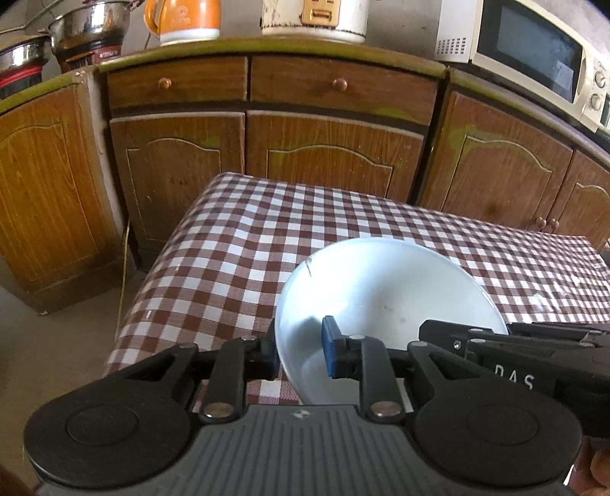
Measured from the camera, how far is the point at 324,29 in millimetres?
462

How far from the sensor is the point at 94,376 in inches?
22.09

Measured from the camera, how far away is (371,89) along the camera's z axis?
453mm

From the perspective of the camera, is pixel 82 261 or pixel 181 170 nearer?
pixel 181 170

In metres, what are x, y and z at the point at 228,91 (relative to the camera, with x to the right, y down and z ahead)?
(-0.150, -0.334, 0.483)

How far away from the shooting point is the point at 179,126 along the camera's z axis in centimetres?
52.8

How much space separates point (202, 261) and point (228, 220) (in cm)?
7.9

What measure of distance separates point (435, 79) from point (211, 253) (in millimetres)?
501

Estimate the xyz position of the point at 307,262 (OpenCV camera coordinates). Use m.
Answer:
(0.002, 0.002, 0.151)

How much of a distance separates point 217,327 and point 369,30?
976 mm

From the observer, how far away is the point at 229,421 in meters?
0.06

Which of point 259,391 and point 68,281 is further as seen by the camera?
point 68,281

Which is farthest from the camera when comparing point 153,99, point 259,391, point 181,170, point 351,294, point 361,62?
point 181,170

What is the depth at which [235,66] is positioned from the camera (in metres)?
0.45

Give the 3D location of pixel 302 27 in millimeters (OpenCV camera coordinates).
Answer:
(-1, -500, 461)

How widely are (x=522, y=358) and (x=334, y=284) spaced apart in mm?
111

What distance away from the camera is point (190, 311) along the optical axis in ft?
0.78

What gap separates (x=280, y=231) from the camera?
0.35 meters

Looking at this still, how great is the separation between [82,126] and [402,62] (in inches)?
28.57

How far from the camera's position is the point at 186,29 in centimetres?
46.8

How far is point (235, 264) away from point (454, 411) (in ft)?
0.87

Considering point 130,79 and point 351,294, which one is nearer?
point 351,294

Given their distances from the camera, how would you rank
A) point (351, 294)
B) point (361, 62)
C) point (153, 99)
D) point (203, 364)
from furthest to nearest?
point (153, 99) → point (361, 62) → point (351, 294) → point (203, 364)
